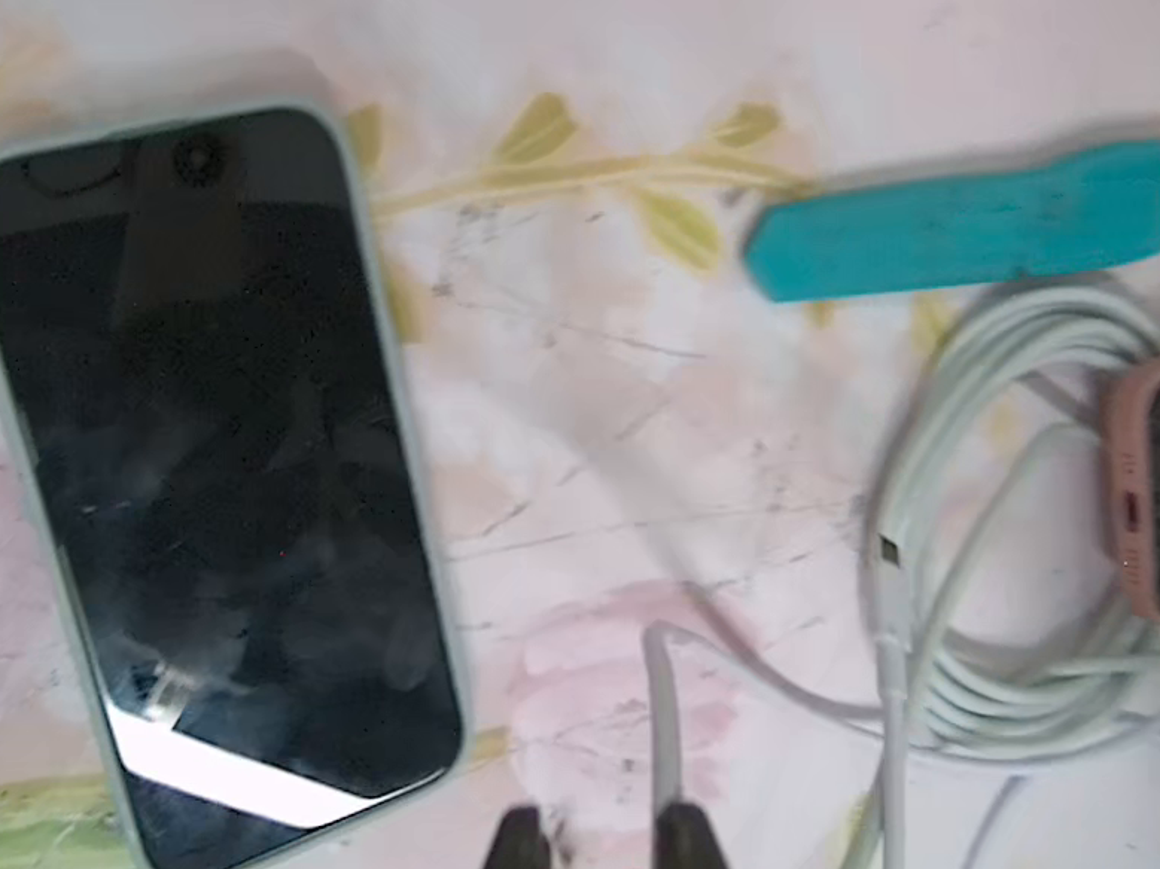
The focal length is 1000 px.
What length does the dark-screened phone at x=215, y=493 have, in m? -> 0.146 m.
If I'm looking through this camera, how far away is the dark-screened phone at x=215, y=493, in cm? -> 20.4 cm.
